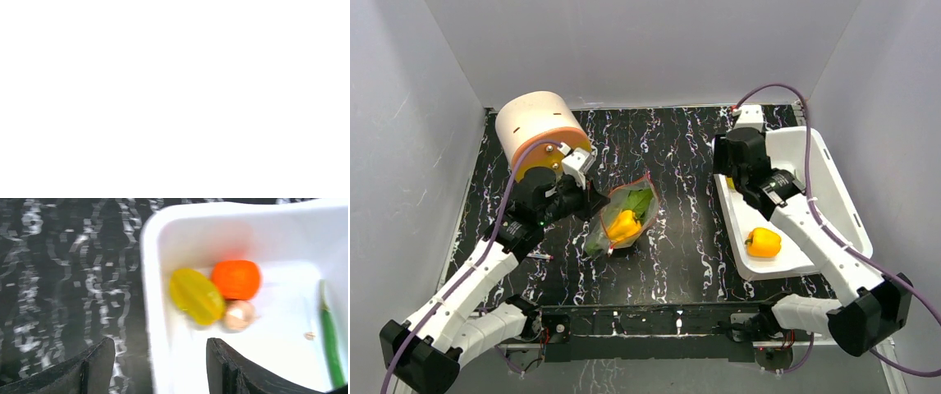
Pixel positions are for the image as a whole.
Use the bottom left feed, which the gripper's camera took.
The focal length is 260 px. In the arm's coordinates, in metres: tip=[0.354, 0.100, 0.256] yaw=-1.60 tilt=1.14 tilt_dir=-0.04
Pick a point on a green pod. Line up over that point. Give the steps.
Green pod: pixel (332, 340)
Going straight down, the gripper lands at: (160, 357)
Error right in the picture ≈ 0.261 m
Error up in the picture ≈ 0.037 m
Picture right, in the arm's axes = (cos(yaw), sin(yaw)) = (cos(-1.60), sin(-1.60)) = (-0.029, -1.000)
Picture up, in the arm's axes = (-sin(yaw), cos(yaw)) = (1.000, -0.029)
Move = error right × picture right + error up × picture up = 0.261 × (-0.029, -1.000) + 0.037 × (1.000, -0.029) = (0.029, -0.262) m
Target = tip + move = (0.354, 0.100) + (0.029, -0.262) = (0.383, -0.162) m
Length of the move = √(0.029² + (-0.262)²) = 0.264 m
Lined up to begin with (within 0.02 m)? 0.264 ≥ 0.02, so no
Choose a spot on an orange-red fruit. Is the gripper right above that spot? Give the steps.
Orange-red fruit: pixel (236, 278)
Going straight down, the gripper lands at: (160, 357)
Error right in the picture ≈ 0.102 m
Error up in the picture ≈ 0.112 m
Picture right, in the arm's axes = (cos(yaw), sin(yaw)) = (cos(-1.60), sin(-1.60)) = (-0.029, -1.000)
Picture up, in the arm's axes = (-sin(yaw), cos(yaw)) = (1.000, -0.029)
Move = error right × picture right + error up × picture up = 0.102 × (-0.029, -1.000) + 0.112 × (1.000, -0.029) = (0.109, -0.105) m
Target = tip + move = (0.354, 0.100) + (0.109, -0.105) = (0.463, -0.005) m
Length of the move = √(0.109² + (-0.105)²) = 0.151 m
Lined up (within 0.02 m)? 0.151 ≥ 0.02, so no
